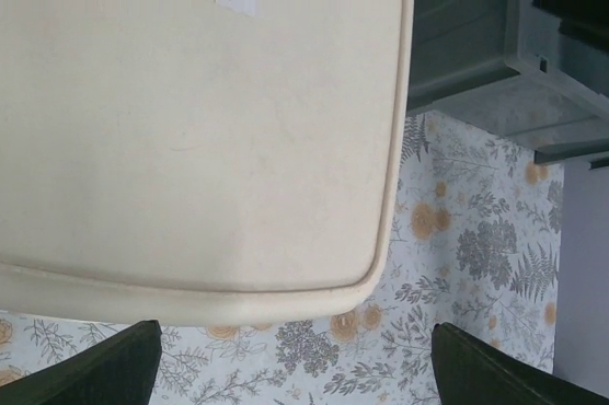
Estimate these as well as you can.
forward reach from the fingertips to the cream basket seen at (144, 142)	7.7 centimeters
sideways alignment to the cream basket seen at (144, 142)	left: 6.2 centimeters
